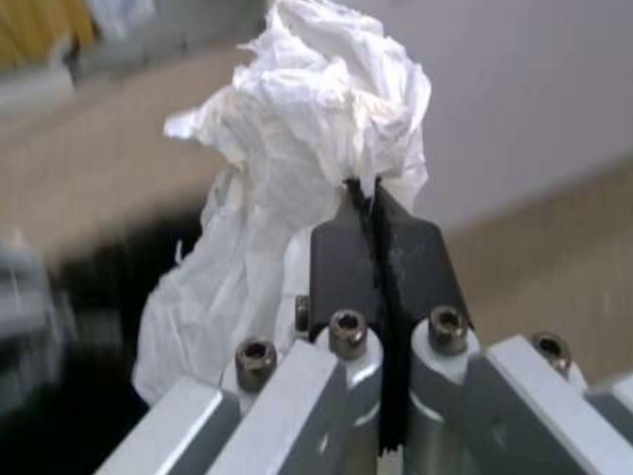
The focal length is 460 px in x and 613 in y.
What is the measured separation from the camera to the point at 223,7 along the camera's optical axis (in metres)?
2.119

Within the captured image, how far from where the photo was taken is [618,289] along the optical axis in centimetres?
80.9

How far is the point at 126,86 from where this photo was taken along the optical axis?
1666 millimetres

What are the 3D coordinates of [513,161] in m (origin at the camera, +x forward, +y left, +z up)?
(0.895, -0.391, 0.115)

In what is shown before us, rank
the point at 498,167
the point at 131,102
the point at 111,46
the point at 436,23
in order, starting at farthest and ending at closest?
the point at 111,46
the point at 131,102
the point at 498,167
the point at 436,23

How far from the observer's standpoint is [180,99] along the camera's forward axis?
5.034ft

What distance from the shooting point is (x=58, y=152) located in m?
1.388

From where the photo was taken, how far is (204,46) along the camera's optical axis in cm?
182.2

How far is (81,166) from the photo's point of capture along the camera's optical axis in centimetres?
131.2

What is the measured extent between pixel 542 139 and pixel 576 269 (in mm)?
203

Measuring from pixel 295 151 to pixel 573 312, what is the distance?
799 millimetres

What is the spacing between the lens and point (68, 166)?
4.332 ft

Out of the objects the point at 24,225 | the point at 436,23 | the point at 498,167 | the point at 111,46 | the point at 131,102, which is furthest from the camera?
the point at 111,46

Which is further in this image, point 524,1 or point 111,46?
point 111,46

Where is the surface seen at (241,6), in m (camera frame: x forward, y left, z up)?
(2.090, 0.346, 0.804)

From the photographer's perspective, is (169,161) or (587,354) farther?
(169,161)

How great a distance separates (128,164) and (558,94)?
3.557 ft

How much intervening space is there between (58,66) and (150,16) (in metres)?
0.511

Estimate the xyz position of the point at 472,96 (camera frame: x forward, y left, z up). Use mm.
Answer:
(798, -277, 188)

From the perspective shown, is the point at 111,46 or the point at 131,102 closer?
the point at 131,102

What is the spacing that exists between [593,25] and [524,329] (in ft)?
1.466

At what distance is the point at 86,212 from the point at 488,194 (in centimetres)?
95.3

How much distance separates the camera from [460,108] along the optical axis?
31.46 inches
